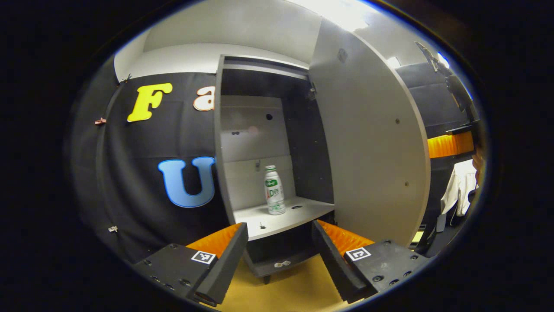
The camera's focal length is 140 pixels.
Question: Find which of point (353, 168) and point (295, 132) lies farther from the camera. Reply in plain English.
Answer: Point (295, 132).

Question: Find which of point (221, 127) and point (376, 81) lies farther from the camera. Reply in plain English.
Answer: Point (221, 127).

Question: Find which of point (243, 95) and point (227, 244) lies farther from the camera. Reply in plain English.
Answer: Point (243, 95).

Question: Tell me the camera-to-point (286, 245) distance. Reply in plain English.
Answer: 492 millimeters from the camera.

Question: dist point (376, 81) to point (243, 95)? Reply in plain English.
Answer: 606 millimeters

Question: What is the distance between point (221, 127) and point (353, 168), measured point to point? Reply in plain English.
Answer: It's about 579 millimeters.

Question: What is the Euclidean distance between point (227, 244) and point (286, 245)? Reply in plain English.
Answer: roughly 534 millimeters

